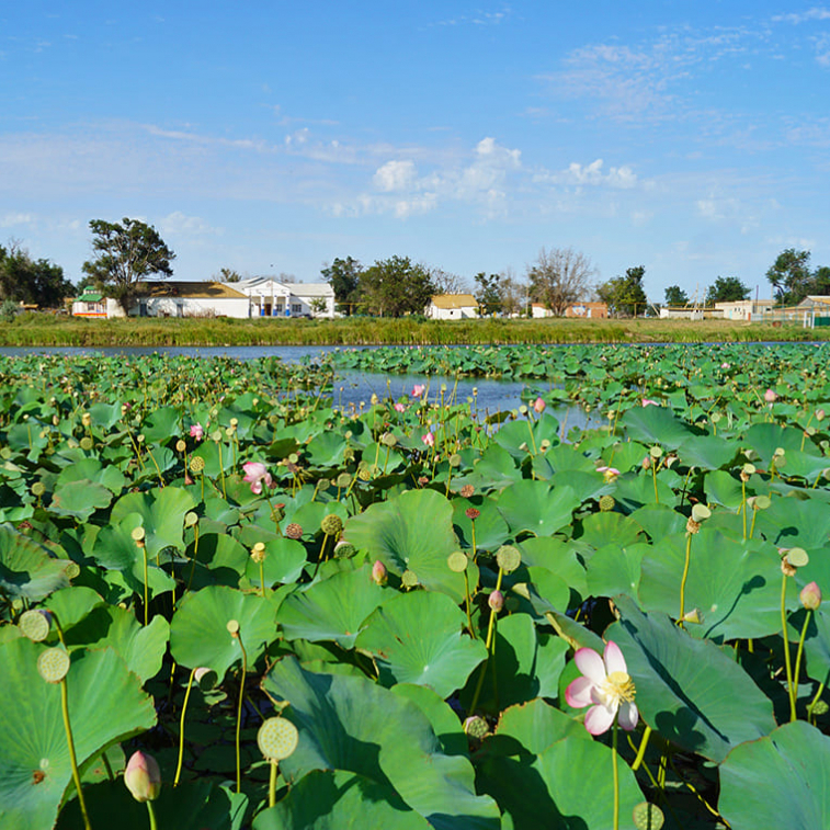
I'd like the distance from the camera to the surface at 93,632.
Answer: About 235.8 cm
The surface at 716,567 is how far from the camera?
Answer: About 262.3 cm
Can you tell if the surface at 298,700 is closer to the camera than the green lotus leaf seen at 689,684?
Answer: Yes
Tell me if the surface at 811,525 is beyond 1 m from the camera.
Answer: Yes
